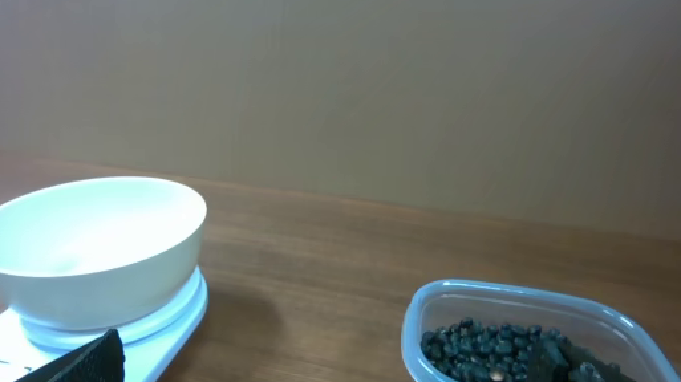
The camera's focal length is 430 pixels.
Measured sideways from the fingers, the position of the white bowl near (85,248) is 0.229 metres left.
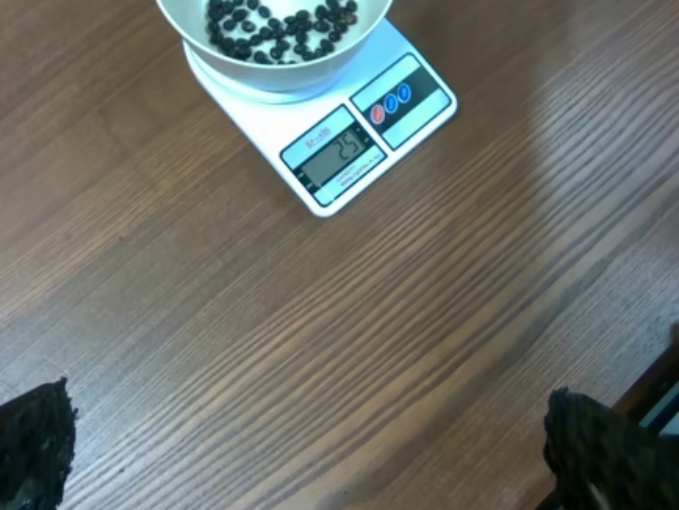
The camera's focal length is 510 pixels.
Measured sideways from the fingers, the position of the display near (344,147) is 0.018 metres right.
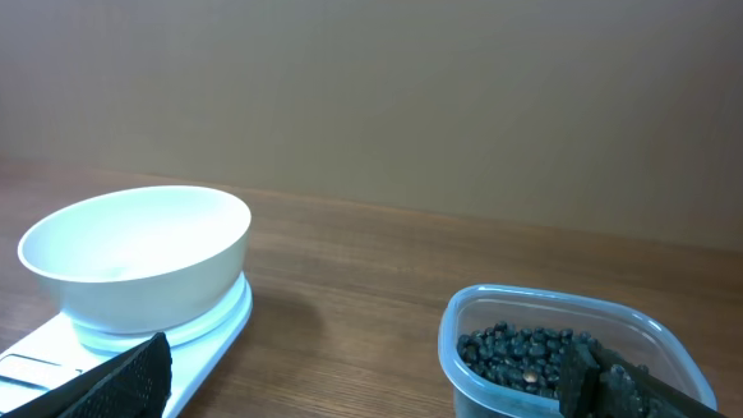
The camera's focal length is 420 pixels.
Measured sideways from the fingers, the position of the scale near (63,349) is 0.238 metres left.
